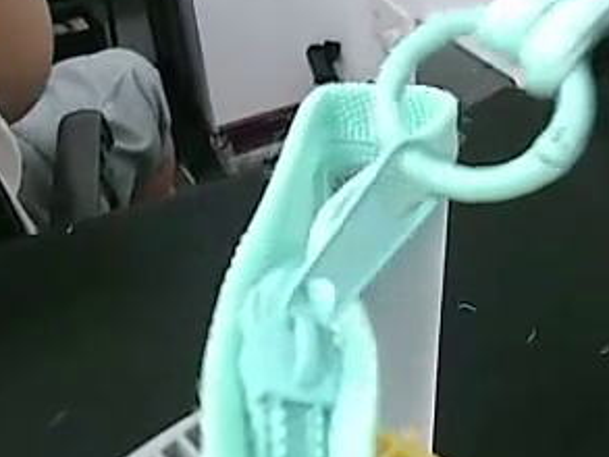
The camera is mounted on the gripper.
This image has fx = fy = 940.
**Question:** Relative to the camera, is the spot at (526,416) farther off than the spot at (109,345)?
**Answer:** no

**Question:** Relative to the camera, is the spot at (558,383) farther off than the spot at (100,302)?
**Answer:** no

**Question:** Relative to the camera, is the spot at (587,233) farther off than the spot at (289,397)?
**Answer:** yes

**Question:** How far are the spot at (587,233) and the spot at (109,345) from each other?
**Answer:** 246 millimetres

